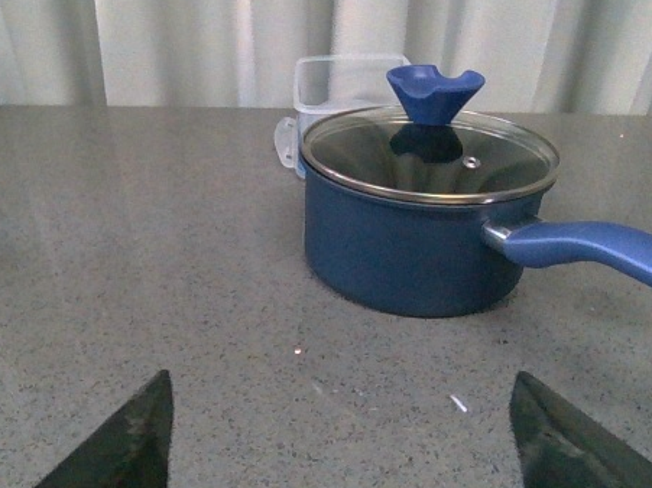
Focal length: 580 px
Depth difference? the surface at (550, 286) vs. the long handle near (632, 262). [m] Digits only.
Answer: 0.146
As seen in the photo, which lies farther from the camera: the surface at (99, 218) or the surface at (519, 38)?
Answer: surface at (519, 38)
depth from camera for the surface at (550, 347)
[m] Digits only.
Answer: 0.360
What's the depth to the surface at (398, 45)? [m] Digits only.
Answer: 0.732
